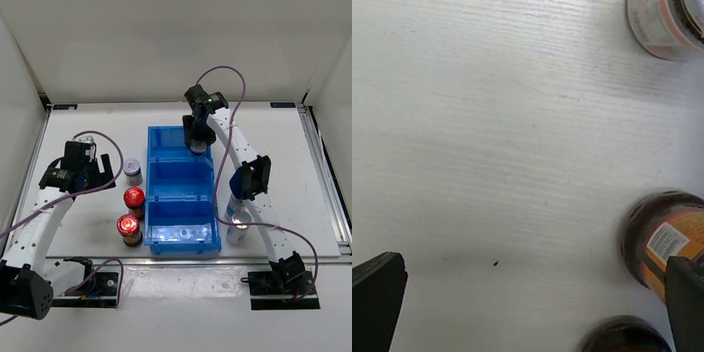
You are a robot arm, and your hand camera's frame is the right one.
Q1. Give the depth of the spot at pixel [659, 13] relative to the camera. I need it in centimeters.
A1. 23 cm

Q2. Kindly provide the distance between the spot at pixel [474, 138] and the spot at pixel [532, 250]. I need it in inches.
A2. 3 in

